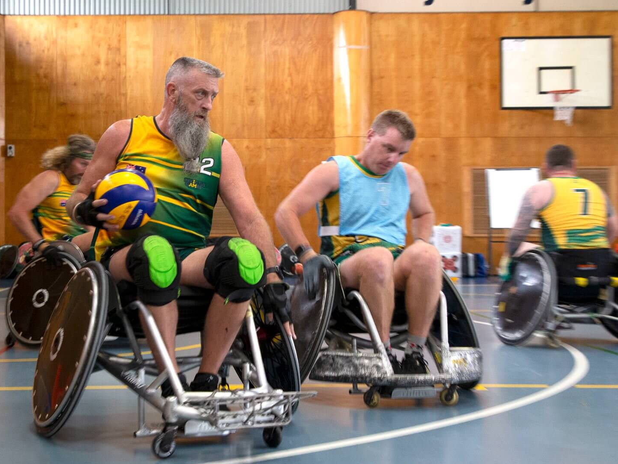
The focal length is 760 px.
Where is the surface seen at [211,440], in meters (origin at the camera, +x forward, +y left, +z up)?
(2.73, 0.36, -0.76)

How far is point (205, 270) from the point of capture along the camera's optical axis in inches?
103

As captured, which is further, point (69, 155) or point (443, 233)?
point (443, 233)

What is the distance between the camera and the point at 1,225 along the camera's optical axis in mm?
13530

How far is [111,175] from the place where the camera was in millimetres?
2569

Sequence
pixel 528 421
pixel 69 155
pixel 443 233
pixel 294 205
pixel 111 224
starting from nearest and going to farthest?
pixel 111 224
pixel 528 421
pixel 294 205
pixel 69 155
pixel 443 233

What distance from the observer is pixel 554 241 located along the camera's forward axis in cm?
527

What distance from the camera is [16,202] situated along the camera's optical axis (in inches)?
194

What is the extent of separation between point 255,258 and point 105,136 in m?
0.84

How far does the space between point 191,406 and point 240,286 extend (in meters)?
0.43

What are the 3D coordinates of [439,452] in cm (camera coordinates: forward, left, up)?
(260, -44, -75)

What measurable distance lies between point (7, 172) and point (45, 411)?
475 inches

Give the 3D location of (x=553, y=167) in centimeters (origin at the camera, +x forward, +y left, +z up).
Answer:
(558, -175, 46)

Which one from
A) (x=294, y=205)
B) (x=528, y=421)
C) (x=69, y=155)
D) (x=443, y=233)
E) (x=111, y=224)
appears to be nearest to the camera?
(x=111, y=224)

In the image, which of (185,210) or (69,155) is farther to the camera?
(69,155)

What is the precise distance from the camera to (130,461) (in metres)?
2.43

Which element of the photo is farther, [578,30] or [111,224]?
[578,30]

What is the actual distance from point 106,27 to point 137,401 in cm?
1169

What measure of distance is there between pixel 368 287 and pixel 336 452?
3.28 ft

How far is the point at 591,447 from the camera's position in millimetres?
2681

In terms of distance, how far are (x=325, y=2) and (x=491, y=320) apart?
9.12 meters

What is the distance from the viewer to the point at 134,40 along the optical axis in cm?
1380

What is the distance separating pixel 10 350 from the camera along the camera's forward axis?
498cm
